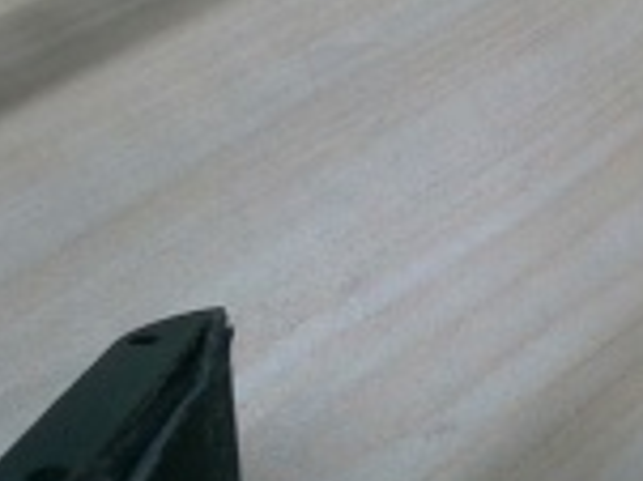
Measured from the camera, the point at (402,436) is 11.6 cm away.
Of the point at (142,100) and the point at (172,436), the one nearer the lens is the point at (172,436).
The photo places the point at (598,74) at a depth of 15.1 cm.
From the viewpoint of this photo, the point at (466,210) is 13.5 cm away.
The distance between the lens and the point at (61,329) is 12.1 cm.
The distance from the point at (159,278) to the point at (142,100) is 2.9 cm.
